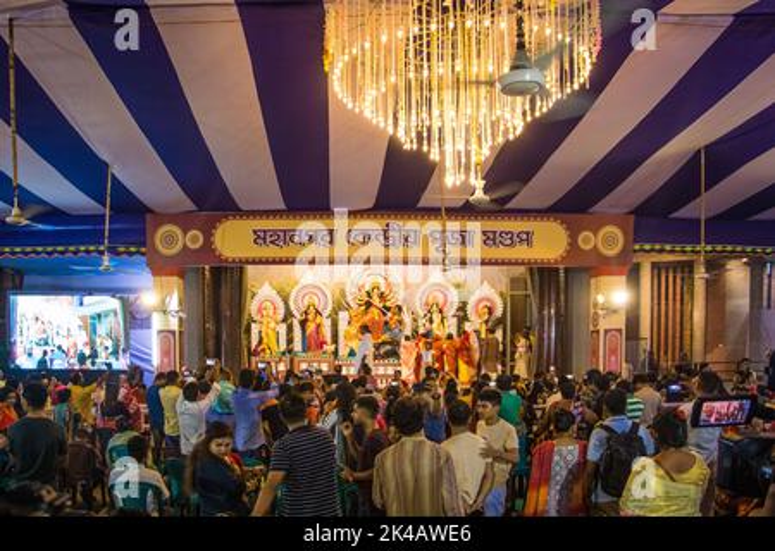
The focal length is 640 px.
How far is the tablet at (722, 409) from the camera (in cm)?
399.7
